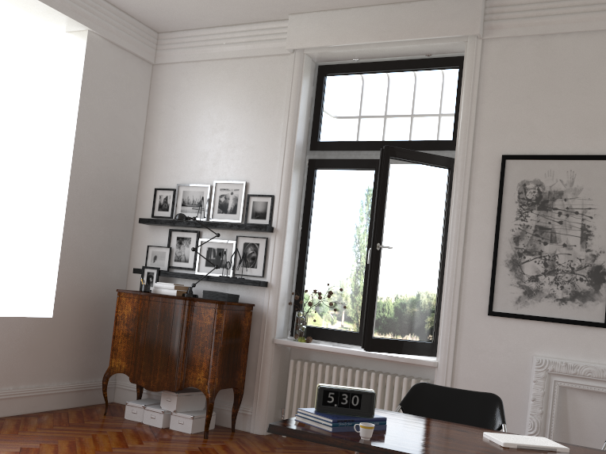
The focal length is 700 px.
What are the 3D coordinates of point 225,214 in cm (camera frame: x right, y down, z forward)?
(-77, -13, 694)

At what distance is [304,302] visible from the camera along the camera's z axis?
680 cm

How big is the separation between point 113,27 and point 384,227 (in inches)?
133

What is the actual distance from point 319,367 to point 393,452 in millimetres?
3625

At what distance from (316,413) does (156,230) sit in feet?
14.7

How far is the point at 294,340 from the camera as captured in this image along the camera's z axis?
21.5 feet

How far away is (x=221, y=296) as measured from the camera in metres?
6.46

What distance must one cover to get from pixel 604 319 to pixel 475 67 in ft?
7.56

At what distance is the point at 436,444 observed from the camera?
10.2 ft

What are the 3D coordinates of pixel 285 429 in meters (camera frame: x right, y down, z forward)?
(-0.08, 0.90, 3.09)

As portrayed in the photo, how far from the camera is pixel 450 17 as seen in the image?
611 centimetres

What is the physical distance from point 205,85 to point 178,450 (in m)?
3.70

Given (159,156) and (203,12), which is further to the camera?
(159,156)

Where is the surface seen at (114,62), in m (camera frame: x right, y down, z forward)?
(-1.91, -1.66, 7.08)

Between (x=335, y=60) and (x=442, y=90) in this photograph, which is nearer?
(x=442, y=90)

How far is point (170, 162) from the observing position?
7.36 m

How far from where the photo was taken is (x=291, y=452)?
19.4 ft

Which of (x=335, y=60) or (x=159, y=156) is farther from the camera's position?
(x=159, y=156)

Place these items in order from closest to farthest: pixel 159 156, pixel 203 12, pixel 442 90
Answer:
pixel 442 90 < pixel 203 12 < pixel 159 156

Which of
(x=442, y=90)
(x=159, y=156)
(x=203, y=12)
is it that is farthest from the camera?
(x=159, y=156)

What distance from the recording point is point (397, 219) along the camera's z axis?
6071mm

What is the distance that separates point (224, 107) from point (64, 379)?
3.13 metres

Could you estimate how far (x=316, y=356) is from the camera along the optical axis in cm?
679
